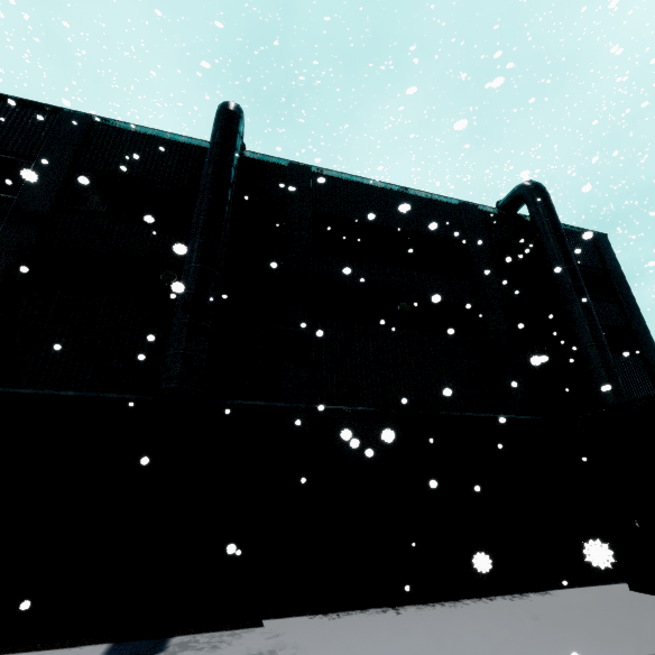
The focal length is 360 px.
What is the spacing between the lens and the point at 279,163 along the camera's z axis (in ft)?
48.3

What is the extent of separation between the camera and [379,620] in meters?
7.76

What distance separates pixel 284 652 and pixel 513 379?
10.7 meters

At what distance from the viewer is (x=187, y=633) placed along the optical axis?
737 centimetres

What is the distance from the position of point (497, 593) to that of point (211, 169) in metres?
14.8

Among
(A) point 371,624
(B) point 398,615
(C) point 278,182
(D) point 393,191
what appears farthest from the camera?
(D) point 393,191

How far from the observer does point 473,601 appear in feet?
29.6

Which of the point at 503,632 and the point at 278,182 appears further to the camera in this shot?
the point at 278,182

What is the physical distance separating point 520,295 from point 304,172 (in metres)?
10.5

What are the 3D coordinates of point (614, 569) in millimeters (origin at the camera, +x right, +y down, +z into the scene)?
(8959, 7505, 10937)

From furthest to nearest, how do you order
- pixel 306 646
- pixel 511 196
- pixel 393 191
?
pixel 511 196, pixel 393 191, pixel 306 646

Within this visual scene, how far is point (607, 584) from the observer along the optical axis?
1042 centimetres

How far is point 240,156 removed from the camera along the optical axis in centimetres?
1439

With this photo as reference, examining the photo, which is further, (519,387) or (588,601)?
(519,387)

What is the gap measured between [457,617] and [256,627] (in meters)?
4.36

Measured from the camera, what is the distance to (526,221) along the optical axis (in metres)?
17.6

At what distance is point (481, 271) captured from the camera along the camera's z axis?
14869 millimetres

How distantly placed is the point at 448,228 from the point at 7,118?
54.6ft

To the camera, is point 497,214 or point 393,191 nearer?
point 393,191

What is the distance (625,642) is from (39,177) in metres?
18.3

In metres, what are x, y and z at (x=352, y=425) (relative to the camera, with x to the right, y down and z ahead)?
(0.77, 2.91, 10.79)

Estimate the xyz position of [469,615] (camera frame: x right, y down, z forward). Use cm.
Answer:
(319, 642, 795)

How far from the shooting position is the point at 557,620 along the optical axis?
24.2 feet
